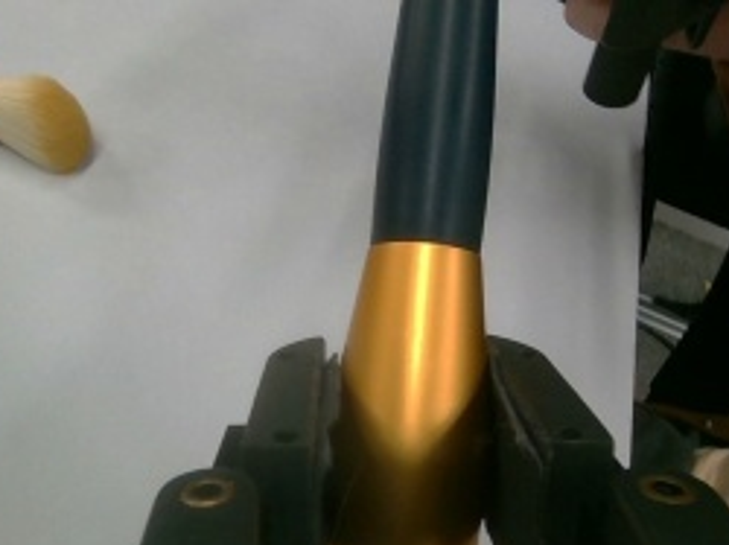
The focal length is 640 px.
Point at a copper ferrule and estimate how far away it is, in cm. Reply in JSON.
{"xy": [412, 418], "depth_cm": 7.5}
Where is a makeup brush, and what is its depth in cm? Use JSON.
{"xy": [21, 112], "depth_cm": 21.5}
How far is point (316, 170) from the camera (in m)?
0.272
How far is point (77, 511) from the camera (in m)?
0.165
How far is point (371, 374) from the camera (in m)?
0.077
